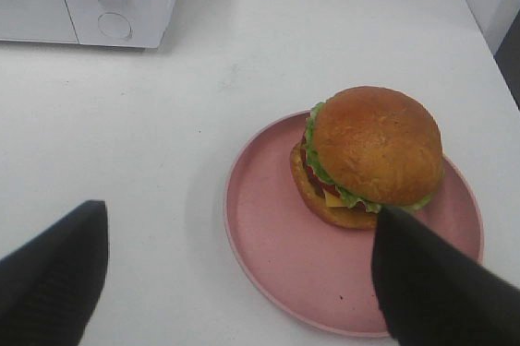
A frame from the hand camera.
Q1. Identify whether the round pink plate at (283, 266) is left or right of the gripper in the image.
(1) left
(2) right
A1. (2)

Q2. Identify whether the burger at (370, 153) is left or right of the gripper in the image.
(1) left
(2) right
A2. (2)

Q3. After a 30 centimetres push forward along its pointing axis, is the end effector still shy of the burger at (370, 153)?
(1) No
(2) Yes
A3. (1)

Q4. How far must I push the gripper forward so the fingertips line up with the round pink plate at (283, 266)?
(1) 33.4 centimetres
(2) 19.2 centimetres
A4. (2)

